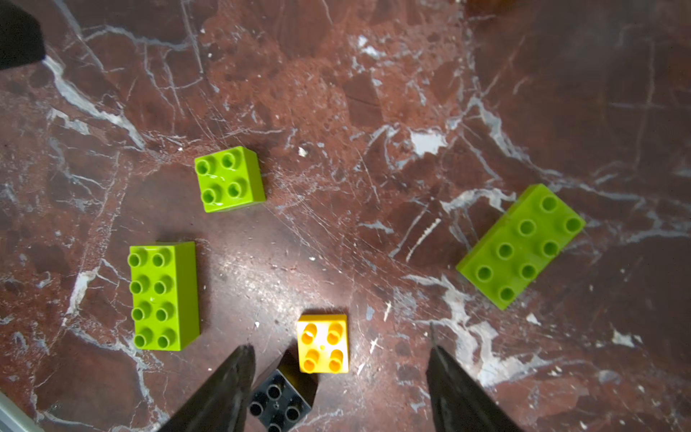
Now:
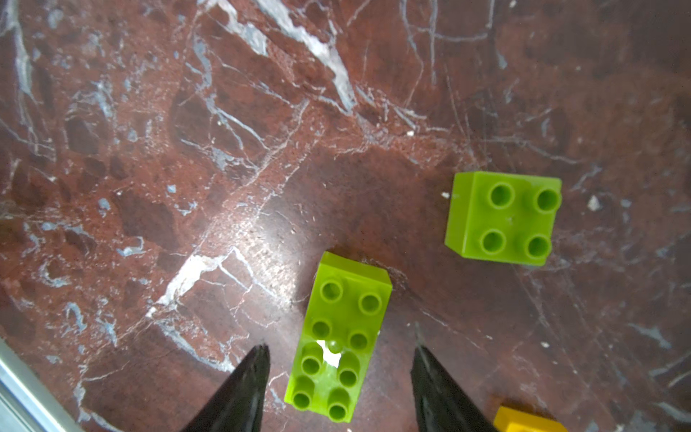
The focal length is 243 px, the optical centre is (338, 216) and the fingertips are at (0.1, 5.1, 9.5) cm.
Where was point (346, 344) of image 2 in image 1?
[153, 292]
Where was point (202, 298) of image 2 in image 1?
[92, 300]
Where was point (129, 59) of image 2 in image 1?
[18, 164]
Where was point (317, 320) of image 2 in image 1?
[133, 282]
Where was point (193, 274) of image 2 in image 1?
[83, 286]
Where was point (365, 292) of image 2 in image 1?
[153, 254]
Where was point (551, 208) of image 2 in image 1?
[231, 164]
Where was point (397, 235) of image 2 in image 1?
[193, 215]
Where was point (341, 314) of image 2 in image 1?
[144, 273]
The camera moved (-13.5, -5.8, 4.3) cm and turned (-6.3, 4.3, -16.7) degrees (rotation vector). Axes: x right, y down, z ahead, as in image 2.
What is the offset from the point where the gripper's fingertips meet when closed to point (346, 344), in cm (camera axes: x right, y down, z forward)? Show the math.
In image 1: (153, 292)
Lens distortion: small
Without the rotation = (153, 292) rotated by (6.3, -4.3, 16.7) degrees = (115, 207)
Disparity in x = 115 - 346 = -231 px
Pixels from centre = 115 - 338 = -223 px
Depth = (focal length · move right - pixels from centre · move ahead) / disparity = (243 · (-13.5) - (-223) · 4.3) / (-231) = (-3280.5 - (-958.9)) / (-231) = -2321.6 / (-231) = 10.1 cm
Right of the camera ≈ 0.3 cm
Down from the camera ≈ 4.9 cm
From the fingertips = (right, down, depth) - fingertips = (0.3, 4.9, 10.1) - (0.1, 5.1, 9.5) = (0.2, -0.2, 0.6) cm
Between the fingers? yes
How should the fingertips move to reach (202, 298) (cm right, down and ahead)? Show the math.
In image 1: (92, 300)
Lens distortion: small
Without the rotation = (92, 300) rotated by (6.3, -4.3, 16.7) degrees = (45, 196)
Disparity in x = 45 - 202 = -157 px
Pixels from centre = 45 - 338 = -293 px
Depth = (focal length · move right - pixels from centre · move ahead) / disparity = (243 · (-13.5) - (-293) · 4.3) / (-157) = (-3280.5 - (-1259.9)) / (-157) = -2020.6 / (-157) = 12.9 cm
Right of the camera ≈ -7.2 cm
Down from the camera ≈ 4.1 cm
From the fingertips = (right, down, depth) - fingertips = (-7.2, 4.1, 12.9) - (0.1, 5.1, 9.5) = (-7.3, -1.0, 3.4) cm
Between the fingers? no
